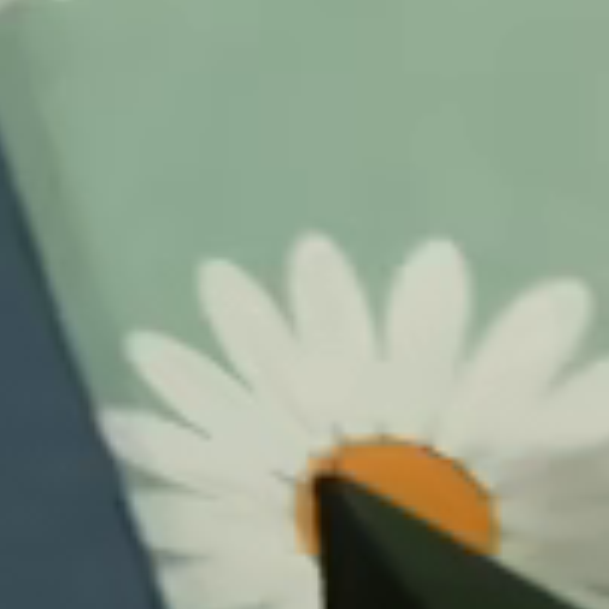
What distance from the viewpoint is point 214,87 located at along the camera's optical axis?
24.7 centimetres

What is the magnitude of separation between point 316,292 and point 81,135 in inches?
2.09

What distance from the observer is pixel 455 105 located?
0.798 feet

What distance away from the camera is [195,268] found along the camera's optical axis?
0.27 m

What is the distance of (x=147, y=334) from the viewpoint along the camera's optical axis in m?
0.27

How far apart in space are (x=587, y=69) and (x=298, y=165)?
0.168 feet

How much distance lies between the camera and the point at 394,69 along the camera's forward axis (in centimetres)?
24.1

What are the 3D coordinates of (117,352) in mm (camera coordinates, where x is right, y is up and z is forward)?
(-37, -10, 276)

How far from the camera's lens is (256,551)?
0.966 ft

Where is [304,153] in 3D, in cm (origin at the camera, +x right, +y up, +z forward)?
(0.0, 2.7, 25.1)

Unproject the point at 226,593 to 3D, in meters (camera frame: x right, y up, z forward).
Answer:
(-0.017, -0.062, 0.301)

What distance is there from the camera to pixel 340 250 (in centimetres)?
25.9

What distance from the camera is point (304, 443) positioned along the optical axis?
27.9 cm

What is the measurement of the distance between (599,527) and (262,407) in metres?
0.07

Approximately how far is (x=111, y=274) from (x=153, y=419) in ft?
0.11

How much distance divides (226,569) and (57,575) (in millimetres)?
39

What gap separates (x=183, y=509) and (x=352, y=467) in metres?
0.04

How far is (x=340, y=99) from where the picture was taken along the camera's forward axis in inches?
9.64
